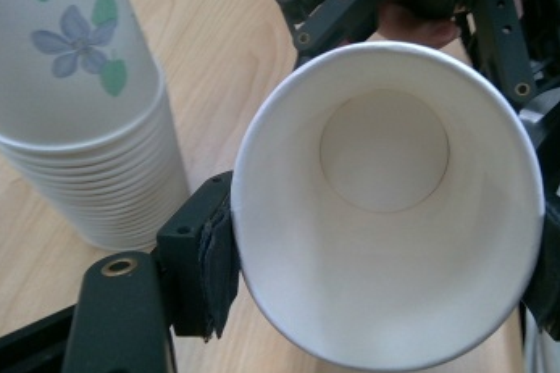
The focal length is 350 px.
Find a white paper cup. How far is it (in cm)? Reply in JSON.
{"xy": [389, 205], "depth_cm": 13.8}
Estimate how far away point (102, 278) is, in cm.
6.1
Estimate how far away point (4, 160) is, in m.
0.232
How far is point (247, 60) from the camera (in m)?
0.327
